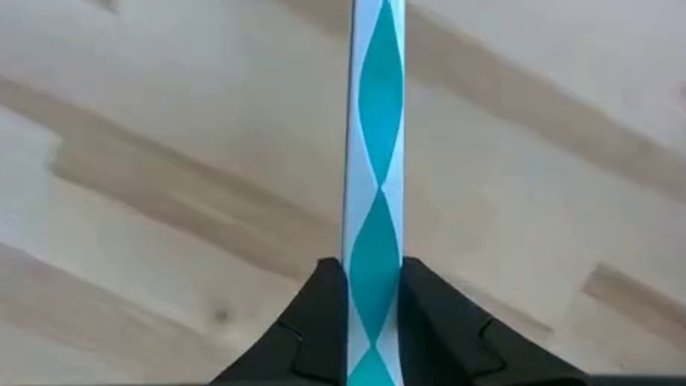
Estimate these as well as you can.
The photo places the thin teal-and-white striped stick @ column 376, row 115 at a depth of 0.092 meters.
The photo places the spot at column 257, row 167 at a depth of 0.160 meters.
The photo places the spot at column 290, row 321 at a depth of 0.075 meters.
